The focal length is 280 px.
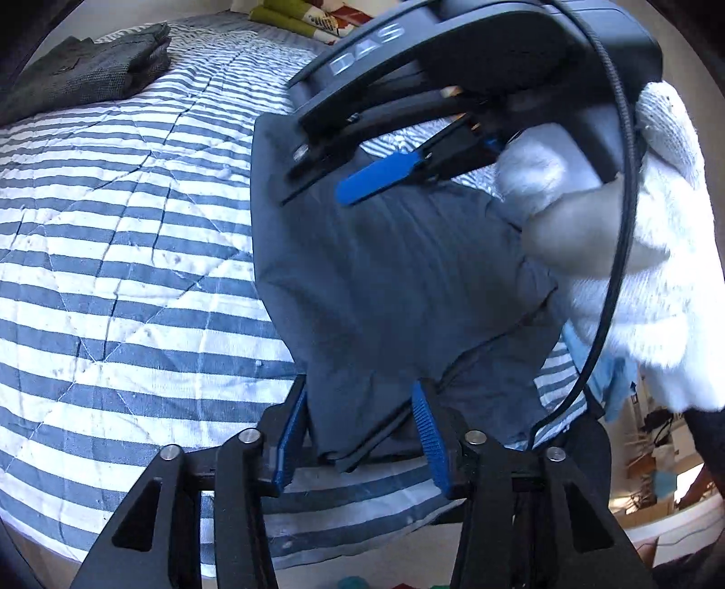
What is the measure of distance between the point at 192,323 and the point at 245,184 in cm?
10.5

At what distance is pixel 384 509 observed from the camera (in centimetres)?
11.1

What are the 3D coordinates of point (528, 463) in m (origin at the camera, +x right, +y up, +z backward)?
(0.049, -0.046, -0.063)

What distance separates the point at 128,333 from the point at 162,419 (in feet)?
0.131

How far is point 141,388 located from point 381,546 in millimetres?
129

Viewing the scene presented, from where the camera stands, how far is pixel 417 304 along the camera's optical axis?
0.185m

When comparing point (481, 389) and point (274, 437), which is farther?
point (481, 389)

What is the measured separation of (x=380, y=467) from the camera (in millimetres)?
123

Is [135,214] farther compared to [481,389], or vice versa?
[481,389]

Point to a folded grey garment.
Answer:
(91, 68)

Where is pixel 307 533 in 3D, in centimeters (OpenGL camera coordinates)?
(-2.3, -9.6, -8.9)

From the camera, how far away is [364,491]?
0.112 metres

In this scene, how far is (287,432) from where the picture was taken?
0.258ft

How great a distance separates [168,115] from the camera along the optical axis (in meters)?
0.156

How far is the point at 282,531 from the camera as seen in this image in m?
0.085

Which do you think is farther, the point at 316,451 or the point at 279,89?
the point at 279,89

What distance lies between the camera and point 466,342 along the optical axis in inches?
7.59

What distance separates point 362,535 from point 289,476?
65 mm
